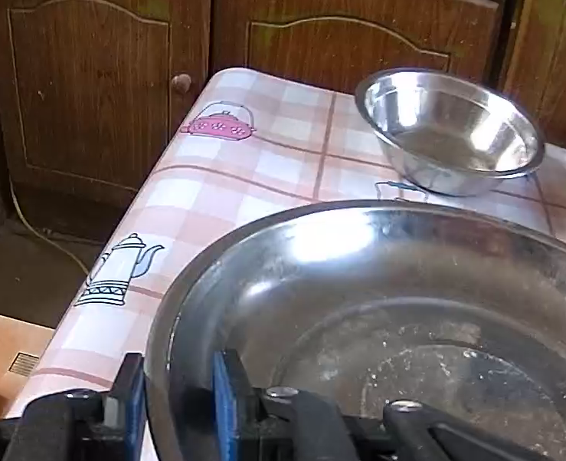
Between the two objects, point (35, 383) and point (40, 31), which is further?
point (40, 31)

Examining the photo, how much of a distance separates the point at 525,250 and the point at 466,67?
1.862ft

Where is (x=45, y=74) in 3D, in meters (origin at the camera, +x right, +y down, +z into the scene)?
(-0.374, -0.255, 0.837)

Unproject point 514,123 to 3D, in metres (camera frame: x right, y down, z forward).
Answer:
(0.221, -0.098, 0.502)

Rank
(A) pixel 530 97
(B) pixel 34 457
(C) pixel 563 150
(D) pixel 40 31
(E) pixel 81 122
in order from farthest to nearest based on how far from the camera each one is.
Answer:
(E) pixel 81 122 > (D) pixel 40 31 > (A) pixel 530 97 > (C) pixel 563 150 > (B) pixel 34 457

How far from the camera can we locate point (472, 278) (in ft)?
0.74

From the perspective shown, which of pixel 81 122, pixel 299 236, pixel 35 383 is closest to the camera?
pixel 299 236

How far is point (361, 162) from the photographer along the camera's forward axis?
0.49 m

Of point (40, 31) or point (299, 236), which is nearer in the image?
point (299, 236)

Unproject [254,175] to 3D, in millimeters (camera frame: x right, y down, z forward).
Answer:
(-22, -44, 459)

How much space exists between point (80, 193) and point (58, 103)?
176 millimetres

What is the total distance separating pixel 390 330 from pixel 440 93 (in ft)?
1.23

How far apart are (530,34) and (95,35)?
0.61 m

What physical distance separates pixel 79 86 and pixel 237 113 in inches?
16.77

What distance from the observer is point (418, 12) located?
695mm

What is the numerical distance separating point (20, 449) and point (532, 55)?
76.1cm

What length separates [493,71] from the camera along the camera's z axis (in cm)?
72.9

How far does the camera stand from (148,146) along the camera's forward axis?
0.88m

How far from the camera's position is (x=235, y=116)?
526 millimetres

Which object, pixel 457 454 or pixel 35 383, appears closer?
pixel 457 454

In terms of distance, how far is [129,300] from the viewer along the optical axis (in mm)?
335

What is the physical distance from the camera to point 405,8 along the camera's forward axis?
69.4 centimetres

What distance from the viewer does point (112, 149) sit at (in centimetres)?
89.4
